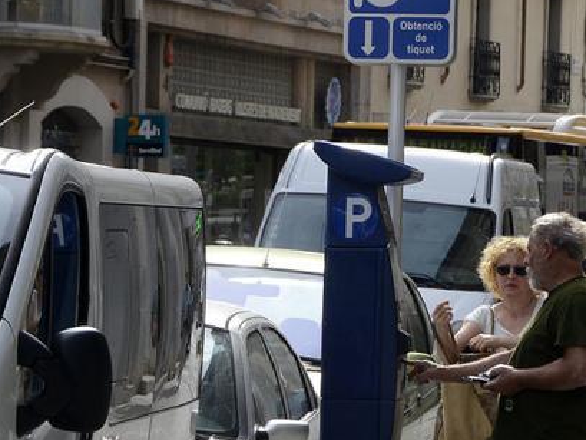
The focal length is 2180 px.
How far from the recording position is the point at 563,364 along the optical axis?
7662mm

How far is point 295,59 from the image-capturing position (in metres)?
36.1

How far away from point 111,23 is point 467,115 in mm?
6395

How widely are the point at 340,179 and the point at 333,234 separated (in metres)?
0.20

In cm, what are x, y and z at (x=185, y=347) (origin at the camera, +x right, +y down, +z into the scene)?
(-39, 47, 799)

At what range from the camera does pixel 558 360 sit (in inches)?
304

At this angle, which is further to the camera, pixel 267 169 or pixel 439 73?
pixel 439 73

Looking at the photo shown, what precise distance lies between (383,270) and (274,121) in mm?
27464

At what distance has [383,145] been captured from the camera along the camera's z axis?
67.2 feet

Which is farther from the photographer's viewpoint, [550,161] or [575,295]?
[550,161]

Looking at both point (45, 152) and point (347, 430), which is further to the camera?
point (347, 430)

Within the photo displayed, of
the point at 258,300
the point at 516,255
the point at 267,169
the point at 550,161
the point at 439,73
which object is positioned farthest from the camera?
the point at 439,73

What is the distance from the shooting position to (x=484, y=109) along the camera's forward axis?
4461 centimetres

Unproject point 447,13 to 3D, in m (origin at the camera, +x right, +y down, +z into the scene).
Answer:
(0.67, -0.89, 9.46)

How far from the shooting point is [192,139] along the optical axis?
1294 inches

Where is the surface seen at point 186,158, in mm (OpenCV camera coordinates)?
(-1579, -918, 32581)

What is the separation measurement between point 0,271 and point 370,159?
220 centimetres

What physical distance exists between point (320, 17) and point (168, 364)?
95.0ft

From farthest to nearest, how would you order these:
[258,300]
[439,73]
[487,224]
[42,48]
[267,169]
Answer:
[439,73]
[267,169]
[42,48]
[487,224]
[258,300]

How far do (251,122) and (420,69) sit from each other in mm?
6066

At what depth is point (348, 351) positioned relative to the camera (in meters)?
7.93

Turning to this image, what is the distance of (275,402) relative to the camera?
393 inches

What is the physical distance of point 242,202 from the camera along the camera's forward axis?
1375 inches
